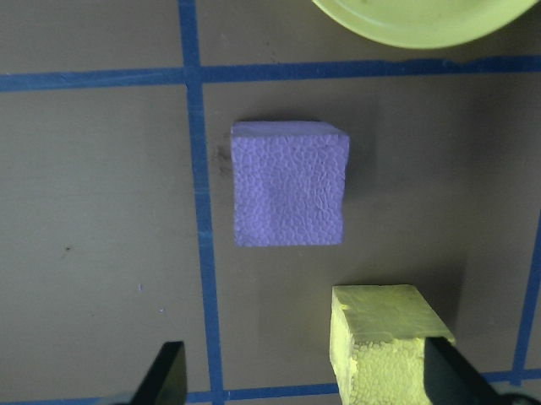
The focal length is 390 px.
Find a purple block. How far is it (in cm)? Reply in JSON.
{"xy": [288, 164], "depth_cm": 19.1}
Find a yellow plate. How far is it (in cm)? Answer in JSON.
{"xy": [419, 24], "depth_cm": 22.7}
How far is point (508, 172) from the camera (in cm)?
26.3
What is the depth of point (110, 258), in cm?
26.7
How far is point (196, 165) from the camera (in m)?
0.252
